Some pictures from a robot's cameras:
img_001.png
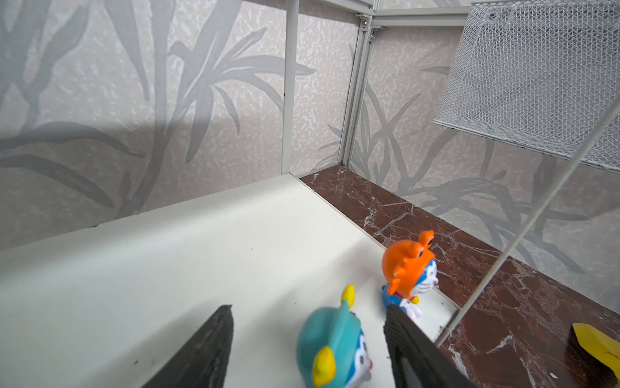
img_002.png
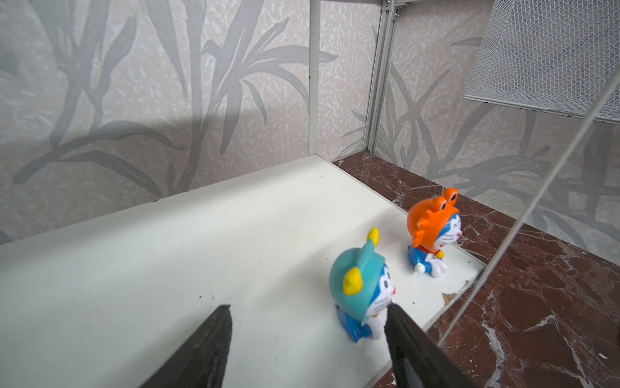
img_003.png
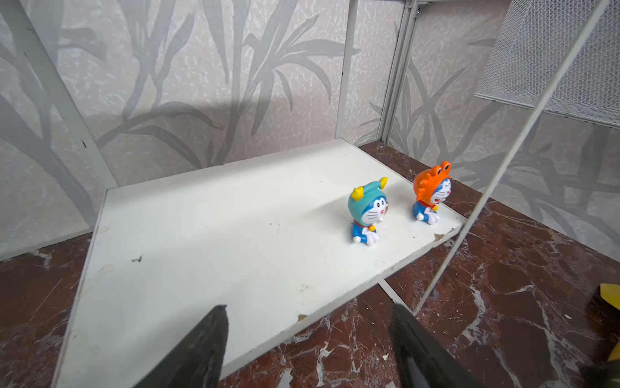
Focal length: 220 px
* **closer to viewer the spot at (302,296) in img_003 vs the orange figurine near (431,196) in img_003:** The spot at (302,296) in img_003
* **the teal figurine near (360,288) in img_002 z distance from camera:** 9 cm
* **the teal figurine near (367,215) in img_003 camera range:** 16 cm
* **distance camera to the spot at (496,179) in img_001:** 47 cm
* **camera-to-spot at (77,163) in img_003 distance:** 37 cm
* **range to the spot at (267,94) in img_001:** 48 cm
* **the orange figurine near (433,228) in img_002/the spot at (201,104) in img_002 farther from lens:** The spot at (201,104) in img_002
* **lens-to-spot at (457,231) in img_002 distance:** 12 cm
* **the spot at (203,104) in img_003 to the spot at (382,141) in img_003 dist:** 59 cm
